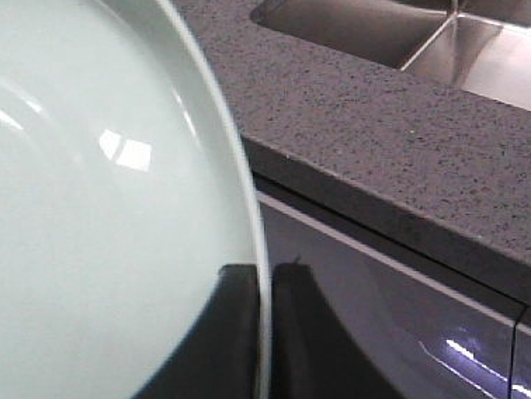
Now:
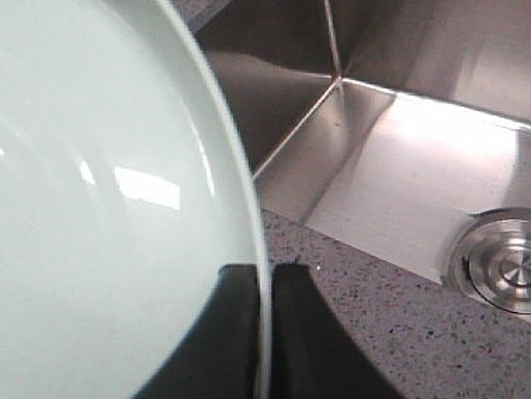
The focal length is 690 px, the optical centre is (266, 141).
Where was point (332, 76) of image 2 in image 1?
[447, 12]
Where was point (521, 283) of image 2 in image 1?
out of view
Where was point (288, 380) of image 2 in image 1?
on the gripper
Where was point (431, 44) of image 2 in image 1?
out of view
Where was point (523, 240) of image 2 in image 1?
out of view
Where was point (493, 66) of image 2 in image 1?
out of view
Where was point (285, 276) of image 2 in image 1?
on the gripper
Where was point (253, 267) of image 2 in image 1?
on the gripper
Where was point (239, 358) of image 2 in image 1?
on the gripper
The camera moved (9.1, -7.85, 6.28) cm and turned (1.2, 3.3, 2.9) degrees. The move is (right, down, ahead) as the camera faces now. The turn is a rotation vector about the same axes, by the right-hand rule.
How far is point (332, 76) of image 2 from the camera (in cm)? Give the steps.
In image 1: (447, 12)
Lens distortion: small
With the camera's turn undone = (447, 12) rotated by (-1.2, -3.3, -2.9) degrees = (398, 21)
Shift in x = 398 - 332 = 66 px
Pixels from centre = 398 - 266 = 132 px
Depth = (focal length × move right - pixels from centre × move ahead) / shift = (690 × 9.1 - 132 × 6.28) / 66 = (6279 - 828.96) / 66 = 5450.04 / 66 = 82.6 cm
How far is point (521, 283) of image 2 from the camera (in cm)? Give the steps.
In image 1: out of view, so can't triangulate
Depth by eye ≈ 60.0 cm
